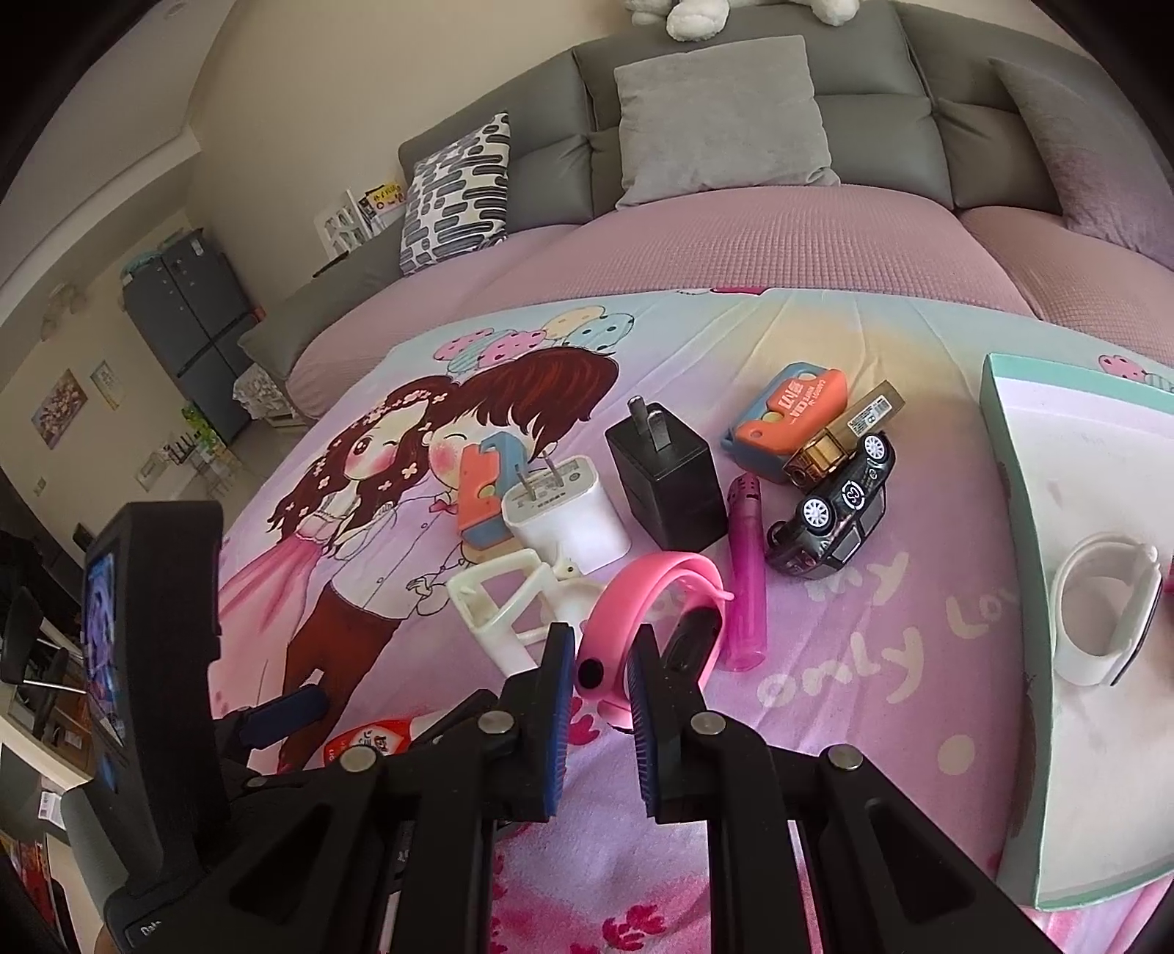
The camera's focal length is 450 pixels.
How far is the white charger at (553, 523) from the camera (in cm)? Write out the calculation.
Real size ≈ 3.9 cm
Edges: (519, 540), (607, 497)
Apparent size = √((607 - 519)² + (540 - 497)²) = 98 px
Depth = focal length · real size / apparent size = 450 · 3.9 / 98 = 17.9 cm
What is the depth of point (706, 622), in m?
0.146
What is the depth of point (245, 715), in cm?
14.2
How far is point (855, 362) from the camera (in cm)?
22.0
